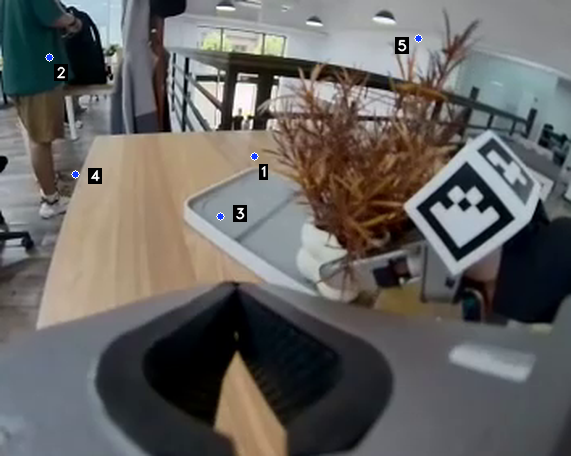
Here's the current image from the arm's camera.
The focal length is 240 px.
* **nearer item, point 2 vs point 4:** Point 2.
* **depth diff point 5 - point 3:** 168.5 inches.
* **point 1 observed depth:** 24.8 inches.
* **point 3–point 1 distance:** 11.7 inches.
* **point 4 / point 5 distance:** 288.1 inches.
